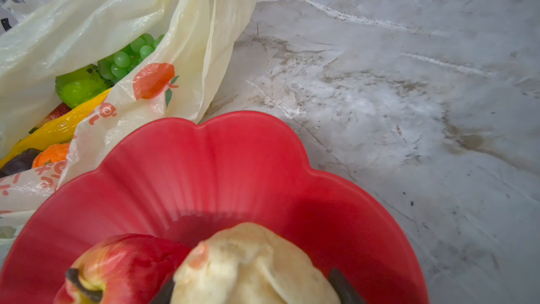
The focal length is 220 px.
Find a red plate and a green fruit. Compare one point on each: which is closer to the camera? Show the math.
Red plate: at (187, 179), depth ~ 18.0 cm
Green fruit: at (83, 83), depth ~ 29.8 cm
Comparison: 18.0 < 29.8
Closer: red plate
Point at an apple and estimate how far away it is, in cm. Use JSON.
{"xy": [117, 275], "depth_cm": 9.5}
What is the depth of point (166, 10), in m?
0.249
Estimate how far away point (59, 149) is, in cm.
22.2
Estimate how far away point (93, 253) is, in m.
0.107
